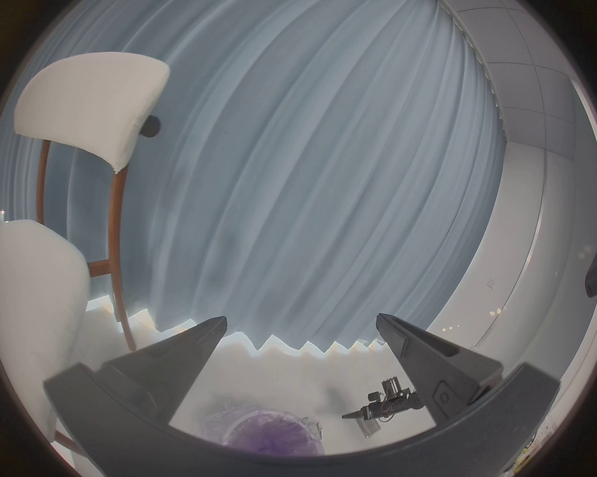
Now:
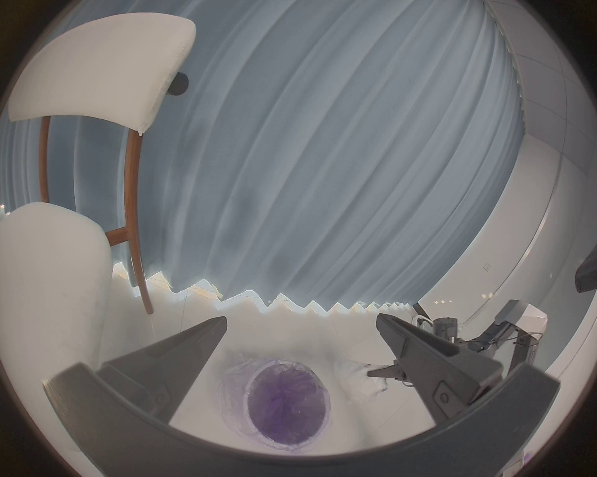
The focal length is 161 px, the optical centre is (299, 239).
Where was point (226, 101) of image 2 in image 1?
[206, 143]
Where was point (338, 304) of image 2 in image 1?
[336, 343]
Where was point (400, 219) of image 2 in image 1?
[392, 250]
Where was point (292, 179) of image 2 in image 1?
[274, 217]
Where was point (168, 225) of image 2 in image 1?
[153, 262]
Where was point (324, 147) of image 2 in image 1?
[304, 184]
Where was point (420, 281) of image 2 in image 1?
[423, 310]
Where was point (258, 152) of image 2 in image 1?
[241, 193]
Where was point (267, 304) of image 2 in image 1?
[257, 347]
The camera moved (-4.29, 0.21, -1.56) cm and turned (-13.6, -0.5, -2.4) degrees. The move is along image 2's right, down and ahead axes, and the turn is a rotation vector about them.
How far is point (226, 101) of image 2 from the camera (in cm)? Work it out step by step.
Match in image 1: (206, 143)
Lens distortion: too large to triangulate
Depth by eye ≈ 26.1 cm
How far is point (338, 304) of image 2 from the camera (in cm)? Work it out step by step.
Match in image 1: (336, 343)
Lens distortion: too large to triangulate
Depth by eye ≈ 108.2 cm
